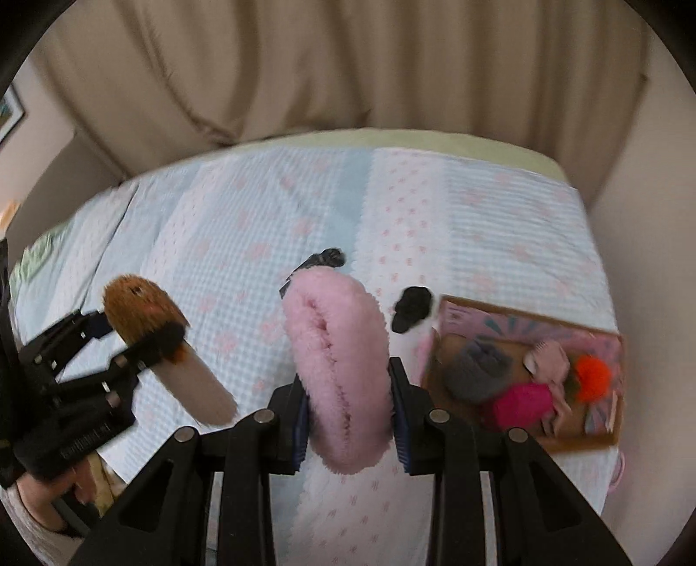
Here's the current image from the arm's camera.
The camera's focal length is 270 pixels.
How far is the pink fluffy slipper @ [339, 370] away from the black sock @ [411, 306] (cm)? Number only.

29

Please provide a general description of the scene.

A bed with a pale blue and white patterned cover stands before beige curtains. Black grippers hold a fluffy pink item and a brown and beige item above it, while dark items lie on the cover. An open box containing several soft, colourful items rests on the right side of the bed.

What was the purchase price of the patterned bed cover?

The photo does not show its price.

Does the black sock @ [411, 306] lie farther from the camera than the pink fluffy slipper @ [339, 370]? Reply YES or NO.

YES

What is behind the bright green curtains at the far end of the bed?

The curtains are beige rather than bright green, and what lies behind them is not visible.

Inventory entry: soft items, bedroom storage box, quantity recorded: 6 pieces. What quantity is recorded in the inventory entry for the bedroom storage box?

6 pieces.

